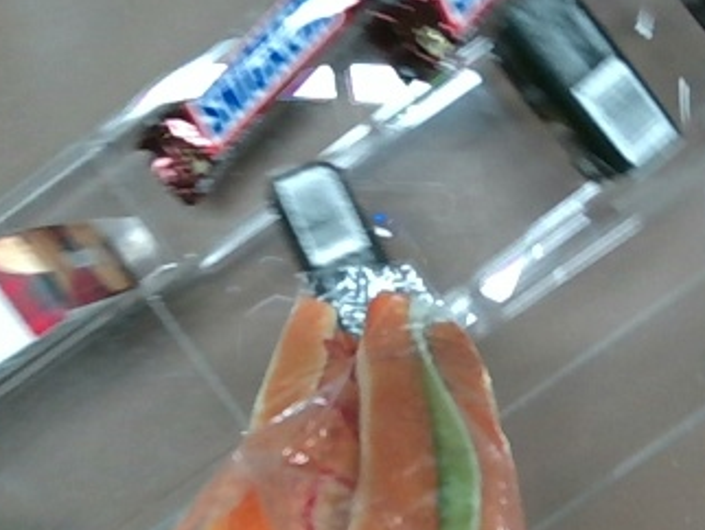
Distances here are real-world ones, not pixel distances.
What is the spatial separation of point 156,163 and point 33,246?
0.081 metres

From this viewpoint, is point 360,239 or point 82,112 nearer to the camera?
point 360,239

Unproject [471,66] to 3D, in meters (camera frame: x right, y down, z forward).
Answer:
(0.059, -0.097, 0.423)

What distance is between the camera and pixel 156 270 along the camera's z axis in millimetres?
445

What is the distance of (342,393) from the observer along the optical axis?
15.5cm

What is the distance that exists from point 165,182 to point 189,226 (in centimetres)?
4.0

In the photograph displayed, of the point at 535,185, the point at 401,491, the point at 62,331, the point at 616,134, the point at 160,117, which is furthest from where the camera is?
the point at 535,185

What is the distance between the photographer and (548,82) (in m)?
0.295

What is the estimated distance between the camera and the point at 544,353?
1.424 ft

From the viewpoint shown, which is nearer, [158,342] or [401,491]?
[401,491]

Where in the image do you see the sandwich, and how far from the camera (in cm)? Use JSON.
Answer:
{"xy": [368, 528], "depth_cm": 11.7}

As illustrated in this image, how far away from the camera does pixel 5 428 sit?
45.5cm

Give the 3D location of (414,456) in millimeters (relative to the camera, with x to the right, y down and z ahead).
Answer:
(10, 30, 131)

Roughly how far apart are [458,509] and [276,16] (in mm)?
310

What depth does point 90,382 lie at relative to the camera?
0.451 m

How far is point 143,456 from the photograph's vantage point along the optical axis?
0.451 m

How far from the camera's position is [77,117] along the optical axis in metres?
0.447

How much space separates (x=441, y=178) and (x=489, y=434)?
30.1 cm
